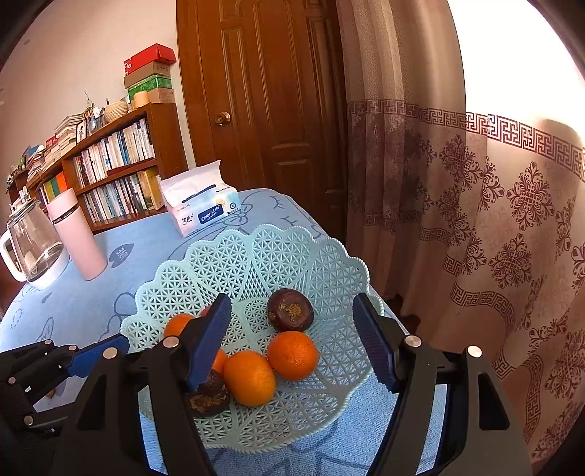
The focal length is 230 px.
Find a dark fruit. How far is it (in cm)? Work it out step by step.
Location: (289, 311)
Endpoints: (267, 309), (313, 309)
Span in pixels = 313 - 267 = 46 px
Actual span ≈ 4.0 cm
Depth = focal length * actual span / span in pixels = 230 * 4.0 / 46 = 20.0 cm
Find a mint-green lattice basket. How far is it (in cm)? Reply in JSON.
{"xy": [244, 266], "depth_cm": 24.7}
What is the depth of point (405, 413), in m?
0.041
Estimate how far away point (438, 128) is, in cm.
49.9
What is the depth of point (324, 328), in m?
0.184
